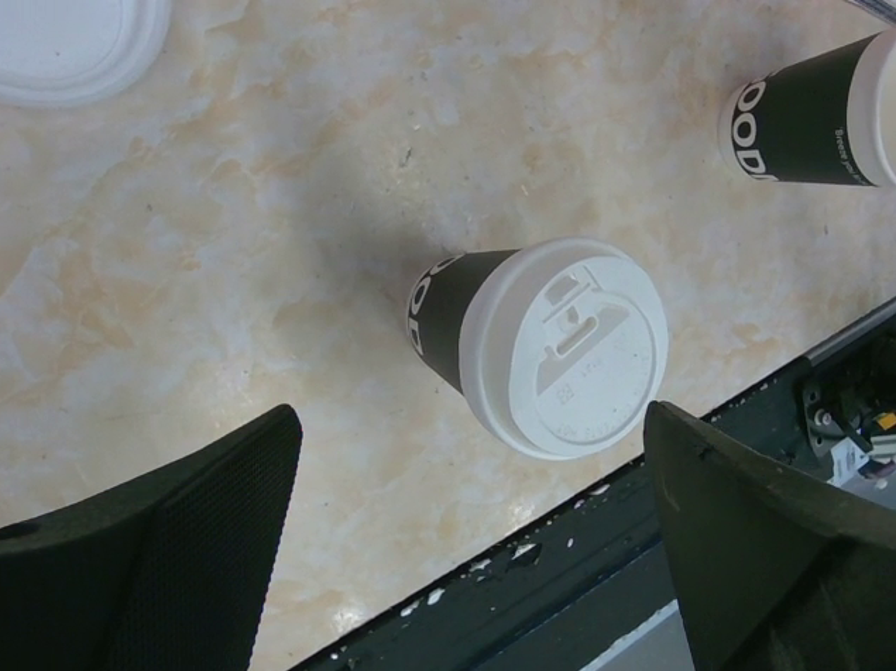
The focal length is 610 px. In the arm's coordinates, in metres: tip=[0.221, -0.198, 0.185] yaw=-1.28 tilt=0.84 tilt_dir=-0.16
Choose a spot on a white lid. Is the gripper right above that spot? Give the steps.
White lid: at (35, 52)
Spot straight below the gripper: (318, 335)
Offset right in the picture ≈ -0.106 m
Offset up in the picture ≈ 0.113 m
Picture right, in the arm's axes = (cos(yaw), sin(yaw)) = (cos(-1.28), sin(-1.28)) = (0.287, -0.958)
Picture up, in the arm's axes = (-sin(yaw), cos(yaw)) = (0.958, 0.287)
Move = offset right * picture right + offset up * picture up = -0.106 * (0.287, -0.958) + 0.113 * (0.958, 0.287) = (0.078, 0.134) m
Goal = tip + move = (0.221, -0.198) + (0.078, 0.134) = (0.299, -0.064) m
Length of the move = sqrt(0.078^2 + 0.134^2) = 0.155 m
Lined up (within 0.02 m)? 0.155 >= 0.02, so no
